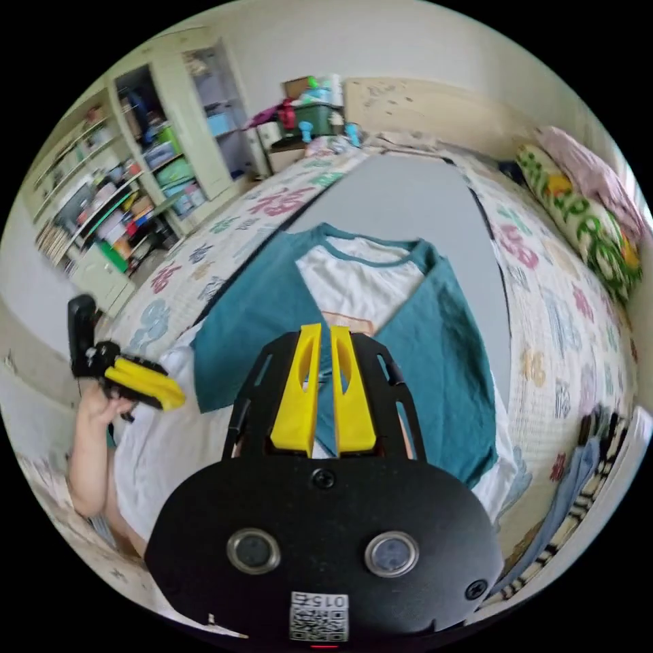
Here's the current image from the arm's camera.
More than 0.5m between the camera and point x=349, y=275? No.
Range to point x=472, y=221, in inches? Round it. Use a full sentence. The distance between the lens and point x=472, y=221 is 18in.
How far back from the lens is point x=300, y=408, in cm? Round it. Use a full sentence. Seen from the camera, point x=300, y=408 lies at a depth of 7cm.
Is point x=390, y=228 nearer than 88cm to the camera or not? Yes.
